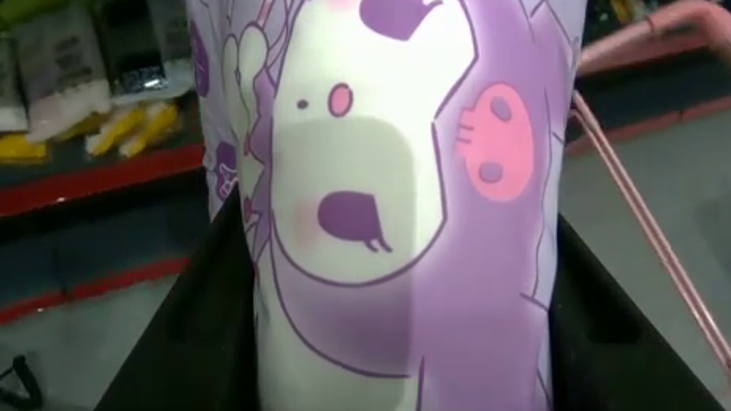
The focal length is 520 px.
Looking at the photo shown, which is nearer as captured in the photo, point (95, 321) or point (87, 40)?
point (87, 40)

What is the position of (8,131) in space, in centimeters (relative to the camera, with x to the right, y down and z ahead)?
(-48.9, -10.0, 68.3)

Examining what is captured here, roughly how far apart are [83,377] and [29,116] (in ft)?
2.023

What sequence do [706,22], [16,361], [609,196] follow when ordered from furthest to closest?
[609,196] → [16,361] → [706,22]

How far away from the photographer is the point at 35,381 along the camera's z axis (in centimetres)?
101.8

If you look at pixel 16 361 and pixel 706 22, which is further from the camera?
pixel 16 361

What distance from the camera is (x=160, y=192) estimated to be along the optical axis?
3.599 feet

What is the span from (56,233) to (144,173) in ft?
1.435

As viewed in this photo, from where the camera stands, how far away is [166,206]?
110.5 cm

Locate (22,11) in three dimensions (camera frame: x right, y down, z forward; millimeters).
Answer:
(-483, -273, 704)

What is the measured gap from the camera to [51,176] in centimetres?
69.7

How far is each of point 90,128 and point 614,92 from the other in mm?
1339

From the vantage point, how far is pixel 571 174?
1.568 metres

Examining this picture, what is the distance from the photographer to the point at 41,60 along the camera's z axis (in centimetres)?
69.8

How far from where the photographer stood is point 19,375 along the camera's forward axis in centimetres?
101.0

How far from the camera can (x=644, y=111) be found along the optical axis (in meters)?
1.500

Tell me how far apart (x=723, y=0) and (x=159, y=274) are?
1324 mm

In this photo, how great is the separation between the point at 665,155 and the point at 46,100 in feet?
5.564

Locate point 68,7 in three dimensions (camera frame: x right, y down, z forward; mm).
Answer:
(-413, -276, 698)

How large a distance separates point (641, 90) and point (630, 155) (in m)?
0.214

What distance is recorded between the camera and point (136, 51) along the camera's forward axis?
0.675m

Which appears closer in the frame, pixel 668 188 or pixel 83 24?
pixel 83 24

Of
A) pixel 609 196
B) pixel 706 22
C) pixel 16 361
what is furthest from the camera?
pixel 609 196
